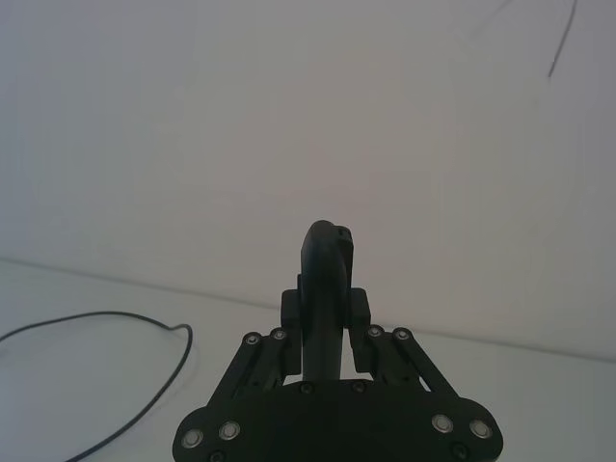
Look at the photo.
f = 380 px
Prompt: Is it more than 0.9 meters from the camera to the spot at (x=427, y=102)?
Response: Nope.

Prompt: From the spot at (x=425, y=245), how far is the spot at (x=182, y=344)? (Unit: m)
Response: About 0.335 meters.

Prompt: Along the viewing direction, how far away is the spot at (x=35, y=34)? (Unit: m)
Response: About 0.548 meters.

Prompt: What's the camera's distance to the spot at (x=184, y=112)? (Unit: m)
Response: About 0.513 meters.

